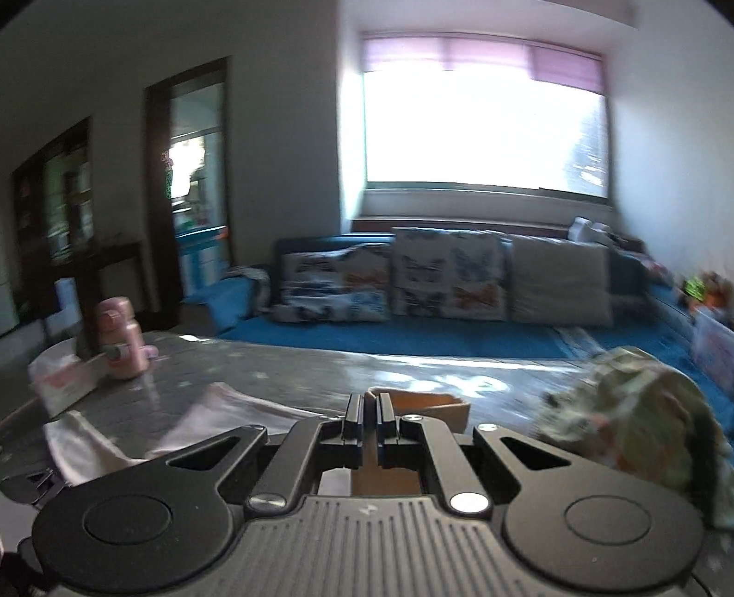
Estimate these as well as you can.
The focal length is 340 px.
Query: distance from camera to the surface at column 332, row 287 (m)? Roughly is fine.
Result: 1.80 m
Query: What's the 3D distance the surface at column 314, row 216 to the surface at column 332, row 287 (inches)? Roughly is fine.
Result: 21 in
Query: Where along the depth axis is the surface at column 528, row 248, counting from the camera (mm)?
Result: 1663 mm
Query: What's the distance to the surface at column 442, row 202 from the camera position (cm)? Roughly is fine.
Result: 244 cm
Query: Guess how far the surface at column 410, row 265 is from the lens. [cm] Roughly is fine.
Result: 178 cm
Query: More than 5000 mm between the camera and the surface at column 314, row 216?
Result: no
